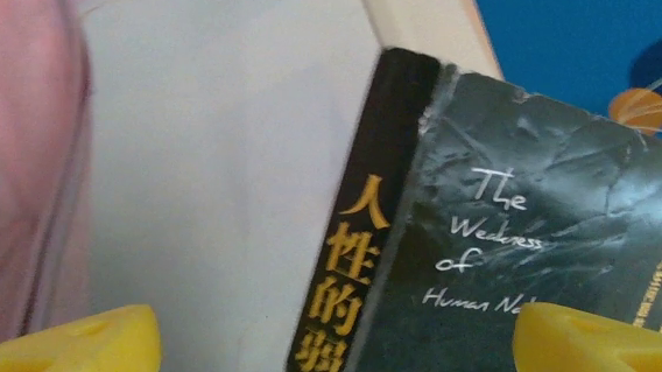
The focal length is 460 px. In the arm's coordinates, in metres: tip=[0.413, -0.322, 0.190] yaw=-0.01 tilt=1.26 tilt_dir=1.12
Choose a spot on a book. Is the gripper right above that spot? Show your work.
Book: at (490, 198)
Going straight down, the gripper lands at: (336, 325)
Error right in the image: about 0.015 m
Error up in the image: about 0.025 m
Image right, in the arm's axes = (cos(yaw), sin(yaw)) = (cos(-0.01), sin(-0.01)) = (1.000, -0.010)
Image up, in the arm's axes = (-sin(yaw), cos(yaw)) = (0.010, 1.000)
Move = error right * image right + error up * image up = 0.015 * (1.000, -0.010) + 0.025 * (0.010, 1.000) = (0.015, 0.025) m
New position = tip + move = (0.413, -0.322) + (0.015, 0.025) = (0.428, -0.297) m
Distance to move = sqrt(0.015^2 + 0.025^2) = 0.029 m
Lined up (within 0.02 m)? 0.029 >= 0.02, so no
